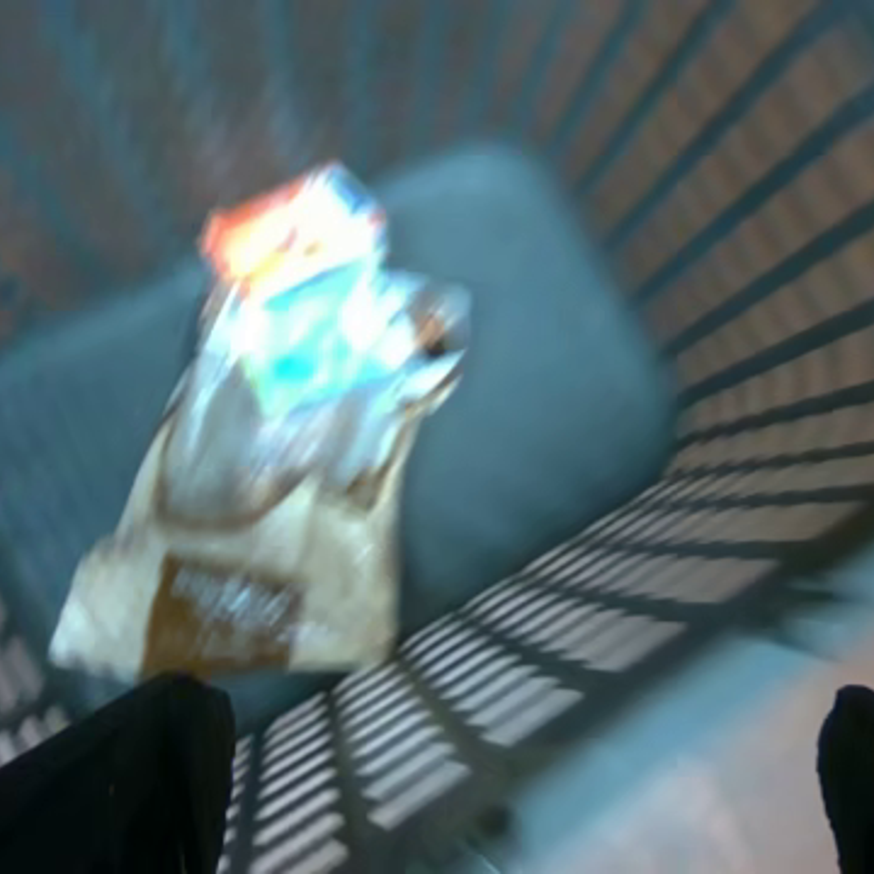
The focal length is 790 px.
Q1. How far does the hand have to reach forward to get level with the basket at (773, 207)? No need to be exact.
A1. It's 28 centimeters.

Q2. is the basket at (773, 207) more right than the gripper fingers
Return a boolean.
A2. True

